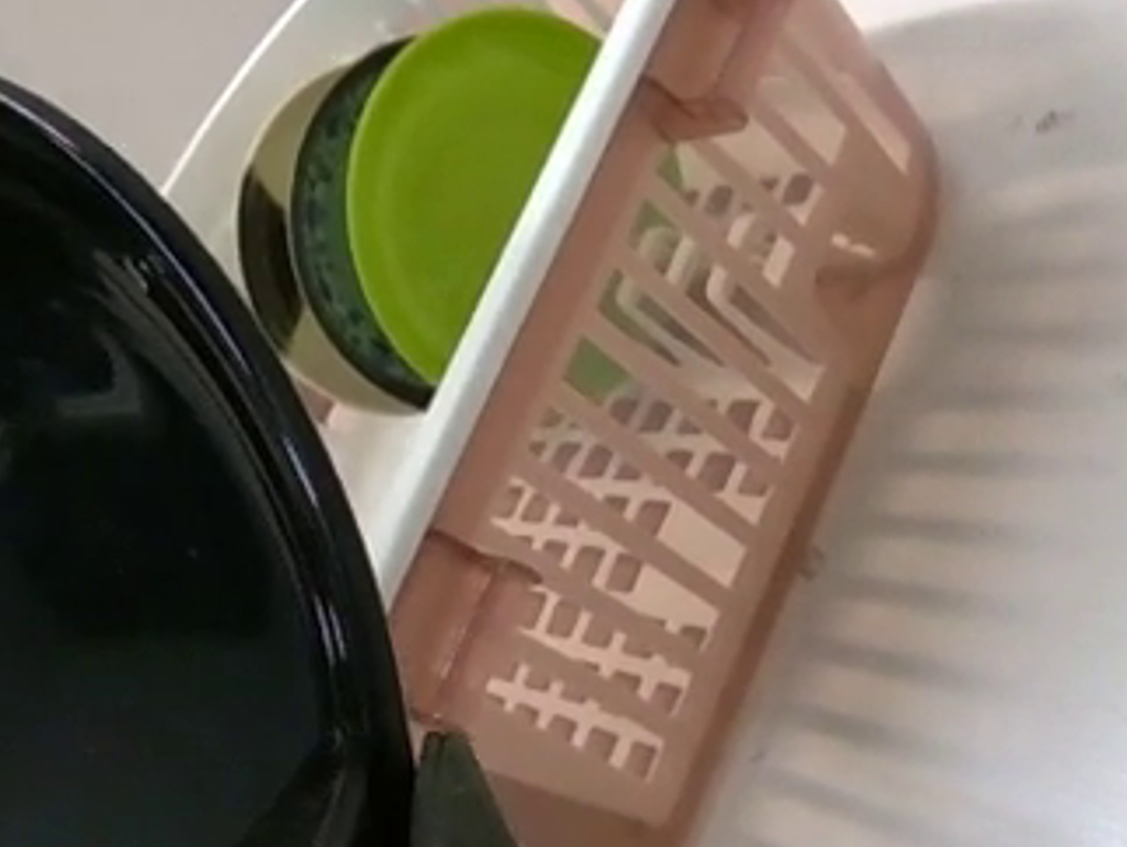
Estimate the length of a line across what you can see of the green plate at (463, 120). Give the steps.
Real span ≈ 12.4 cm
Opposite edges: (371, 307), (515, 7)
Span in the image = √((515 − 371)² + (307 − 7)²) = 333 px
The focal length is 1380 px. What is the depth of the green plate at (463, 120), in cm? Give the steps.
Distance from the camera = focal length × real span ÷ span in the image = 1380 × 12.4 ÷ 333 = 51.4 cm
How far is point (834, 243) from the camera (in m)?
0.44
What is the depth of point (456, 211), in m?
0.50
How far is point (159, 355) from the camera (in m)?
0.16
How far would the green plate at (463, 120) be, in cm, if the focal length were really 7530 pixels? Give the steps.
Distance from the camera = focal length × real span ÷ span in the image = 7530 × 12.4 ÷ 333 = 280.4 cm
